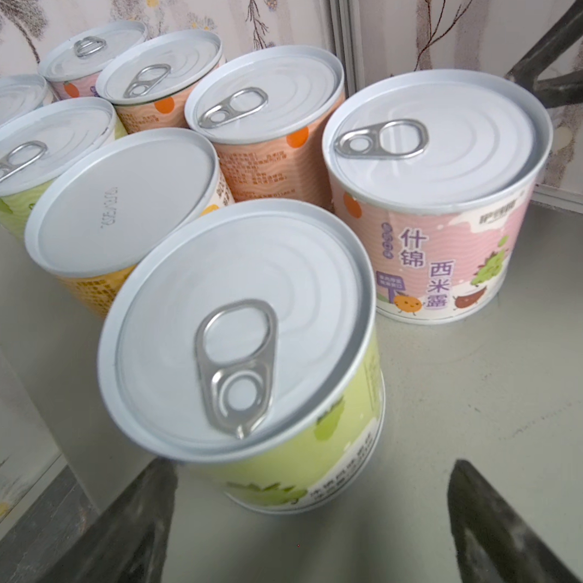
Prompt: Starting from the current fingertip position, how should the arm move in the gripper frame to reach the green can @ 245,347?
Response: left: 15 millimetres; up: 30 millimetres; forward: 10 millimetres

